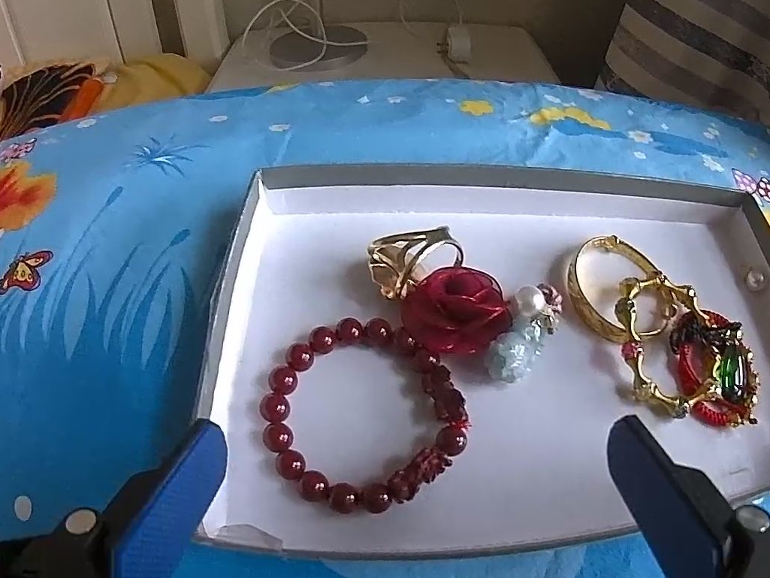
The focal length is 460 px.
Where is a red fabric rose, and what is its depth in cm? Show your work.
Pixel: (454, 310)
Edge pixels: (419, 343), (493, 279)
Span in the image = sqrt((493 - 419)^2 + (343 - 279)^2) = 98 px
Real span: about 4.0 cm
Distance = focal length * real span / span in the image = 460 * 4.0 / 98 = 18.8 cm
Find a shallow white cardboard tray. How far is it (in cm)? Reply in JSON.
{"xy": [529, 482], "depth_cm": 16.6}
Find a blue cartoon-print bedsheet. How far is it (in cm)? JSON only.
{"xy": [45, 374], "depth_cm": 17.5}
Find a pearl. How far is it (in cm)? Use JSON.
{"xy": [529, 303], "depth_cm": 18.1}
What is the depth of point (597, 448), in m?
0.174
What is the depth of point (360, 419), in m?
0.177
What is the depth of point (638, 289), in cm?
20.7
